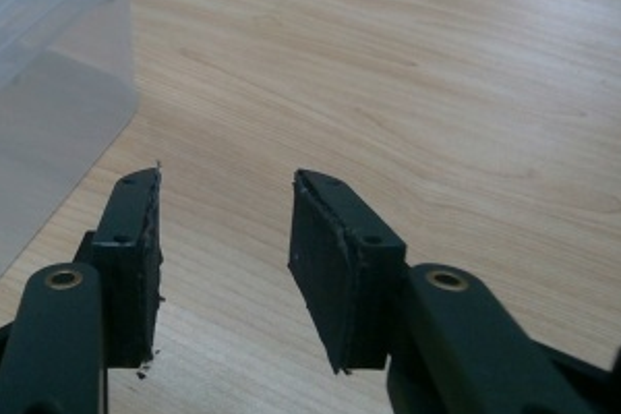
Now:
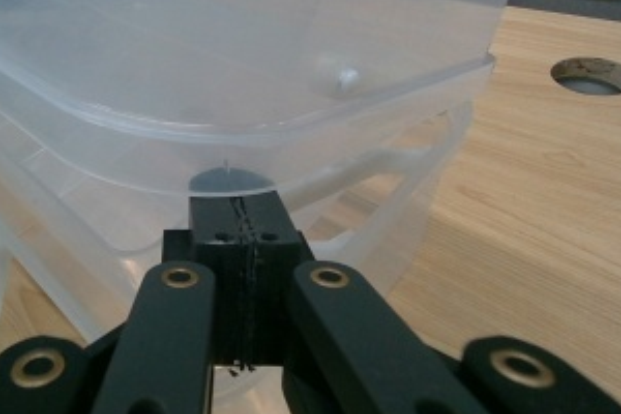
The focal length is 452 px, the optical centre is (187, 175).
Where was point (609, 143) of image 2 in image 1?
[301, 6]
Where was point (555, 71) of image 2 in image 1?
out of view
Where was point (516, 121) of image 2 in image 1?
out of view
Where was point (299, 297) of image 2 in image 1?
on the gripper
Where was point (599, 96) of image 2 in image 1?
out of view
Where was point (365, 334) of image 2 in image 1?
on the gripper
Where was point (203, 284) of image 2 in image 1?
on the gripper
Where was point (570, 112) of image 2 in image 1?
out of view
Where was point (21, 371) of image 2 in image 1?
on the gripper
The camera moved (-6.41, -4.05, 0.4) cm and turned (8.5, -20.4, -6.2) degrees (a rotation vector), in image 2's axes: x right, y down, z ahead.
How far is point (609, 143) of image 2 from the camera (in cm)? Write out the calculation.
Match in image 1: (301, 6)
Lens distortion: small
Without the rotation = (301, 6) rotated by (-8.5, 20.4, 6.2) degrees = (505, 81)
Shift in x = 505 - 609 = -104 px
Pixels from centre = 505 - 187 = 318 px
Depth = (focal length * move right - pixels from centre * move ahead) / shift = (452 * (-6.41) - 318 * 0.4) / (-104) = (-2897.32 - 127.2) / (-104) = -3024.52 / (-104) = 29.1 cm
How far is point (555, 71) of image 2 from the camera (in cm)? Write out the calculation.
Match in image 1: out of view, so can't triangulate
Estimated depth ≈ 34.5 cm
